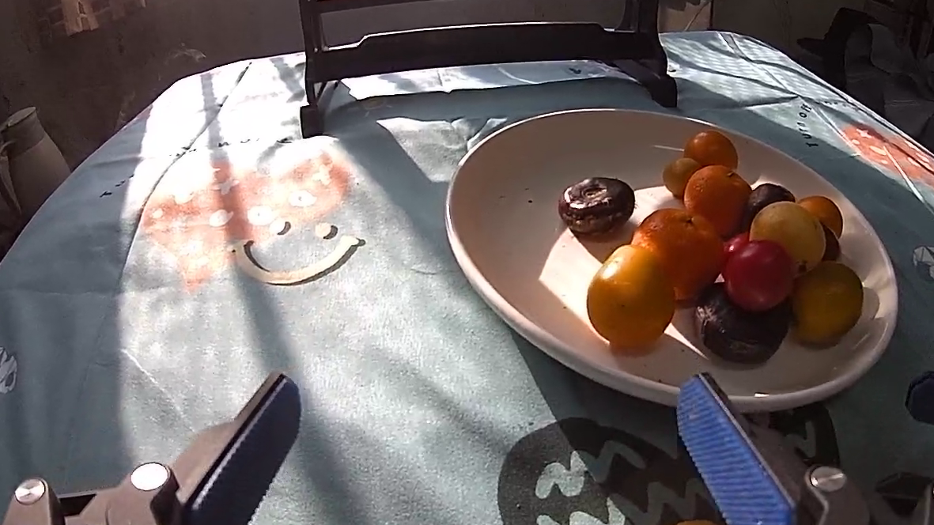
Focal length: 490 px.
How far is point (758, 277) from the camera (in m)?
0.176
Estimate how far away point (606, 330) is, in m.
0.191
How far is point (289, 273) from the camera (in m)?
0.251
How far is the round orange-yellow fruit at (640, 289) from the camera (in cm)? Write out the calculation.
Physical size: about 3.9 cm
Edges: (601, 336), (662, 263)
Size in the image = sqrt((662 - 601)^2 + (336 - 263)^2) = 95 px
Distance from the camera = focal length * physical size / size in the image = 490 * 3.9 / 95 = 20.1 cm
